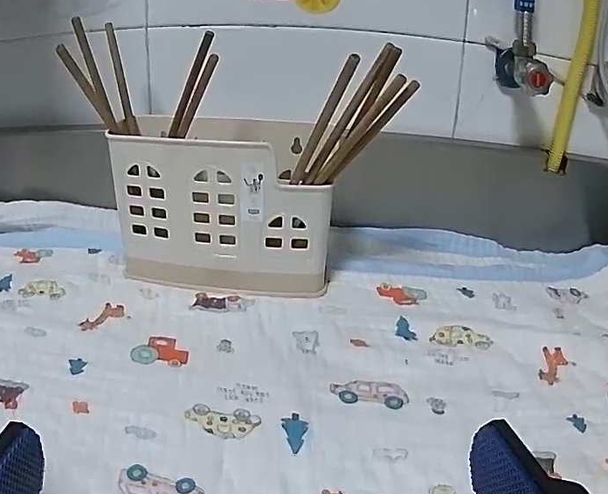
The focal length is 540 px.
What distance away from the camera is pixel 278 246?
0.462 metres

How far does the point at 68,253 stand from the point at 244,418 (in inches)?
11.64

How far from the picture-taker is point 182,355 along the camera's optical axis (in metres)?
0.402

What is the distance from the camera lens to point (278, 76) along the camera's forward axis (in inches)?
21.44

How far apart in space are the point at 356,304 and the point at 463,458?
18.6 cm

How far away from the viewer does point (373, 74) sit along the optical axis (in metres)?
0.367

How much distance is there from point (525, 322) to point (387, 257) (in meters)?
0.160

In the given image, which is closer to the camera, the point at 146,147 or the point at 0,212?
the point at 146,147

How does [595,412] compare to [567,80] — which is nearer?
[595,412]

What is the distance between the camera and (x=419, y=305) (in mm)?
479

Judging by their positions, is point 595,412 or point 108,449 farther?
point 595,412

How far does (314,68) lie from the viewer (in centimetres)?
54.0

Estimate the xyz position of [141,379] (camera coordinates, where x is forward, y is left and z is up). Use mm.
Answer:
(373, 119, -97)

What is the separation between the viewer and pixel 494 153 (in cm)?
55.4

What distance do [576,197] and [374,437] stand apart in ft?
1.328

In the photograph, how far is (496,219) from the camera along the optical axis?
0.587m

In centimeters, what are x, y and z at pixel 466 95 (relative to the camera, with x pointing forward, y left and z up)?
(54.9, -17.8, 16.4)

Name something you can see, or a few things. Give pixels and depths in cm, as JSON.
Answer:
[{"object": "cream utensil holder", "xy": [224, 216], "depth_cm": 45.0}, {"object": "cartoon-print cloth", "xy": [255, 382], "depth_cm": 38.0}]
